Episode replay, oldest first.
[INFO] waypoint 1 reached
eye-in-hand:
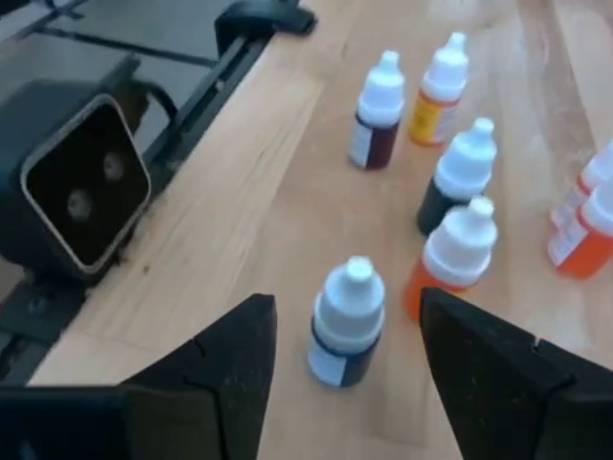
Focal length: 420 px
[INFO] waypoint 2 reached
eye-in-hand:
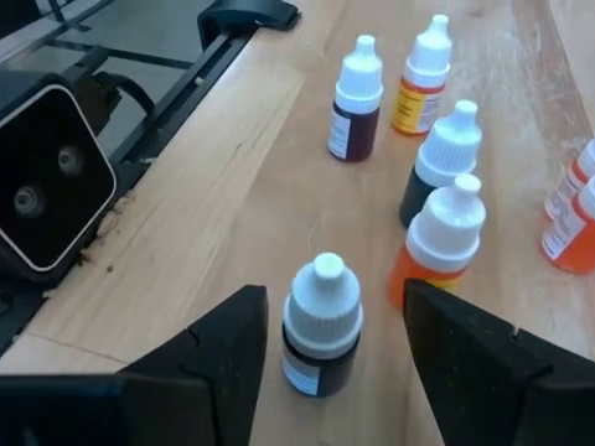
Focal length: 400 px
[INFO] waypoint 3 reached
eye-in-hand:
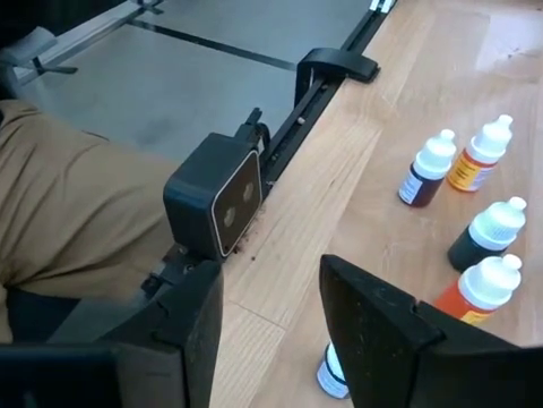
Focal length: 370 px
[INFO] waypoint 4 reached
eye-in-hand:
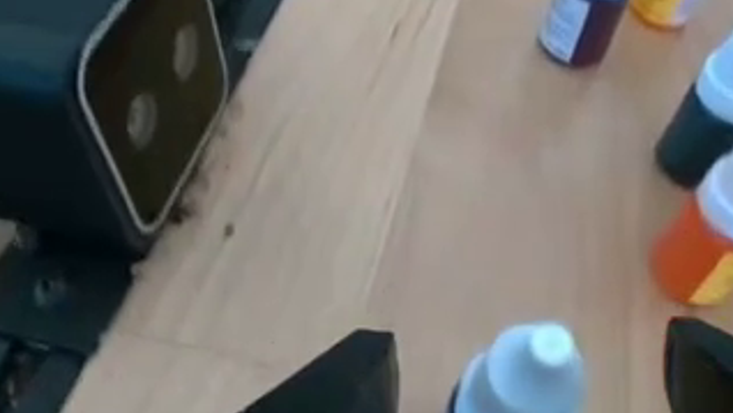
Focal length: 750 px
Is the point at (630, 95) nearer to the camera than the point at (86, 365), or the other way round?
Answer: point at (86, 365)
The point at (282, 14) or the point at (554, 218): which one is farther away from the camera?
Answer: point at (282, 14)
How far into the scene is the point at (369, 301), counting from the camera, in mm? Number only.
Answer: 149
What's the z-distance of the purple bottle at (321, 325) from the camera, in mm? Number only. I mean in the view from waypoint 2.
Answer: 78
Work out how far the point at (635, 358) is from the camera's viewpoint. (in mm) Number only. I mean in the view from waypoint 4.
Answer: 144
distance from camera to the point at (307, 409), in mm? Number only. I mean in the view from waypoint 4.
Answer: 76
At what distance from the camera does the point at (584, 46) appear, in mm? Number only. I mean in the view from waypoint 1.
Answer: 270
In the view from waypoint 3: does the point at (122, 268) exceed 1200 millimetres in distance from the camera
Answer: No.
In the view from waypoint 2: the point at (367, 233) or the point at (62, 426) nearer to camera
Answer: point at (62, 426)
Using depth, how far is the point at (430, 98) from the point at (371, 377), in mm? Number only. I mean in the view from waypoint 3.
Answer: 263
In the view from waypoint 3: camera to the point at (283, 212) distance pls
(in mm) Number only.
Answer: 213
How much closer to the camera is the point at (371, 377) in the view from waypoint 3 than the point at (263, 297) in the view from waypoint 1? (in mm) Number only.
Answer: 21
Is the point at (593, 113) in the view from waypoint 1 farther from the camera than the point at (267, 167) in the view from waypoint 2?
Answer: Yes.
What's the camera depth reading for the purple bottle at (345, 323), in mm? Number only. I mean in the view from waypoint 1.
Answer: 95
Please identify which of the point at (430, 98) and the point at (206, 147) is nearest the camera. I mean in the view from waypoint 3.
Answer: point at (206, 147)
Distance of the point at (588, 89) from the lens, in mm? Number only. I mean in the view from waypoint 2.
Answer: 209
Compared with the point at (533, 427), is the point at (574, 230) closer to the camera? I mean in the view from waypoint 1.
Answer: No.
